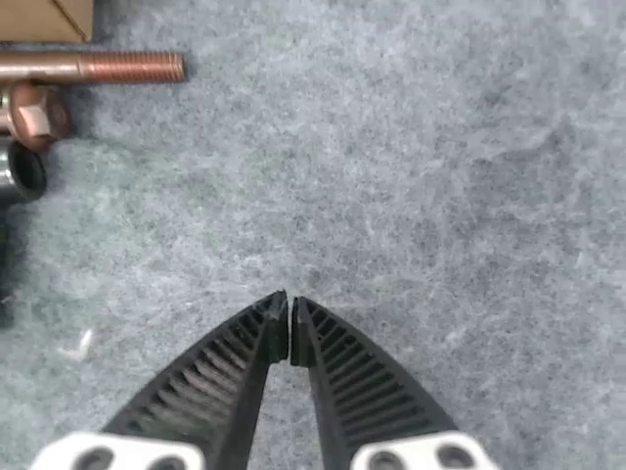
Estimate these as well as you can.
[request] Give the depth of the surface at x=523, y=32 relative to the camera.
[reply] About 0.150 metres.
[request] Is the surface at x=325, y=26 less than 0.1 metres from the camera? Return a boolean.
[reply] false
